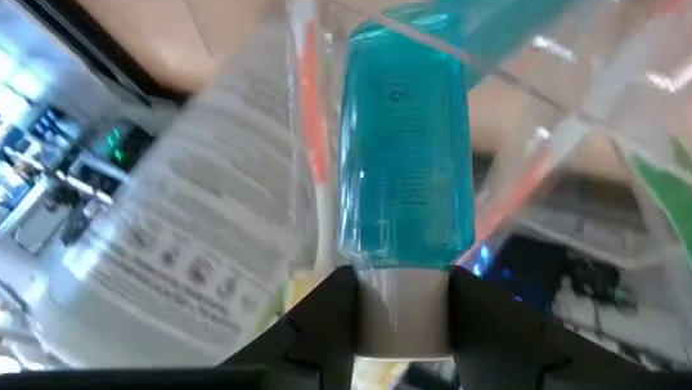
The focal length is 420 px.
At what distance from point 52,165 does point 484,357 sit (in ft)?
18.204

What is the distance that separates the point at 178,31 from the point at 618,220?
0.350 m

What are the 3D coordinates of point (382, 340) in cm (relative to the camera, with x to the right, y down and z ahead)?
(0.8, 3.1, 8.8)

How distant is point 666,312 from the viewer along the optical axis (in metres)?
2.098

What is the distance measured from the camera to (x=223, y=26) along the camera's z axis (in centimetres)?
30.4

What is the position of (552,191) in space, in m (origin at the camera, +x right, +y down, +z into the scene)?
(0.127, -0.002, 0.250)

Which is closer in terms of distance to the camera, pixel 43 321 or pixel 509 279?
pixel 43 321

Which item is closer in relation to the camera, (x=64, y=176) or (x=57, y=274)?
(x=57, y=274)

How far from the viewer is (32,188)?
4.625 m

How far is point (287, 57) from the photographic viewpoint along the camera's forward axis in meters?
0.227

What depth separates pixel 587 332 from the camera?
2240mm

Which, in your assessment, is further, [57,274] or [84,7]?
[84,7]

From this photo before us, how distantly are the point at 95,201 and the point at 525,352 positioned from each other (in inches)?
197.41

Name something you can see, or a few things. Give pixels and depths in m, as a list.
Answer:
- small blue tube (405, 152): 0.094 m

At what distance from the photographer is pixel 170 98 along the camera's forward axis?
468 millimetres

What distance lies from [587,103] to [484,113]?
5.9 centimetres

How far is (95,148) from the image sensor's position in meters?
4.295

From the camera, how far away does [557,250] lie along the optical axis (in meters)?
2.107
